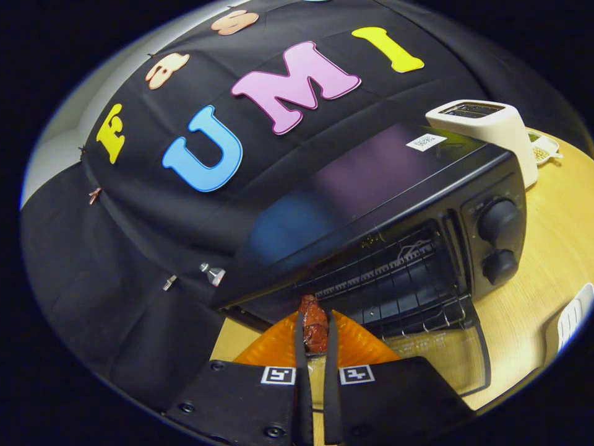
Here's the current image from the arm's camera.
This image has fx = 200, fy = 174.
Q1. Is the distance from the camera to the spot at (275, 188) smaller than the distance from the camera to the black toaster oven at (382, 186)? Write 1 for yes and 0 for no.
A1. 0

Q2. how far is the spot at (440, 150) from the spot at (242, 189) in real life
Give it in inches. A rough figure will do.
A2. 26in

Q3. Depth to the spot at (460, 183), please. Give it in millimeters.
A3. 81mm

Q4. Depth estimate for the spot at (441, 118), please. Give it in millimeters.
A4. 231mm

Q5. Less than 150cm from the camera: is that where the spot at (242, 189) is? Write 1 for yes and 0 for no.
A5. 1

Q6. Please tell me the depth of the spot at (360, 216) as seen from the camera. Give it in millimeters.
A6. 128mm

